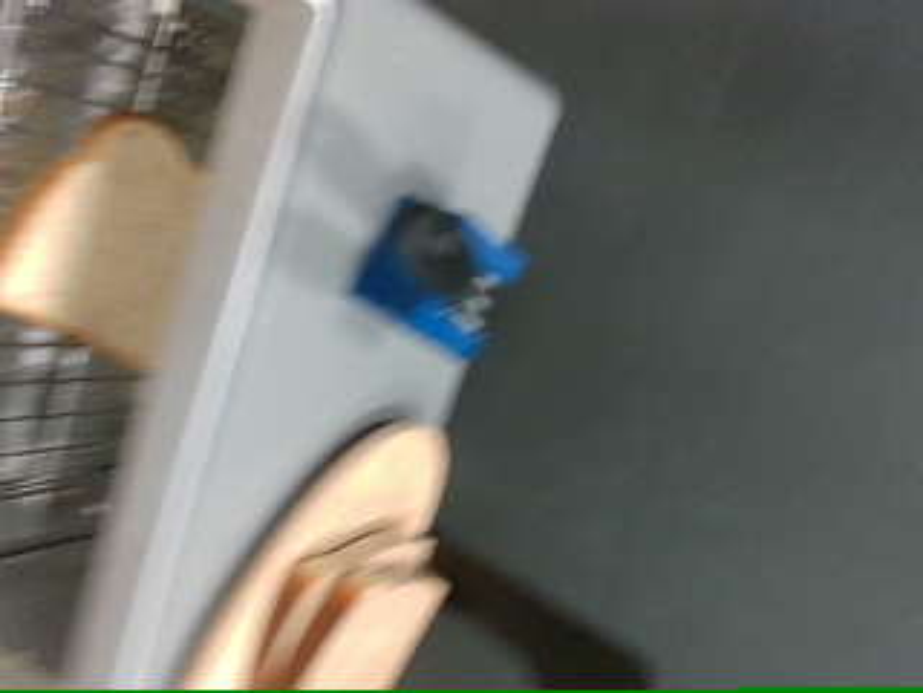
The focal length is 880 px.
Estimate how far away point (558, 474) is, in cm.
61.0
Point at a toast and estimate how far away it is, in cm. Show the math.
Location: (102, 232)
Opposite edges: (63, 333), (153, 120)
Apparent size = sqrt((153 - 63)^2 + (333 - 120)^2) = 231 px
Real size ≈ 9.7 cm
Depth = focal length * real size / apparent size = 880 * 9.7 / 231 = 37.0 cm
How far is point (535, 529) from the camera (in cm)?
62.2
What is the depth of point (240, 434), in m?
0.338
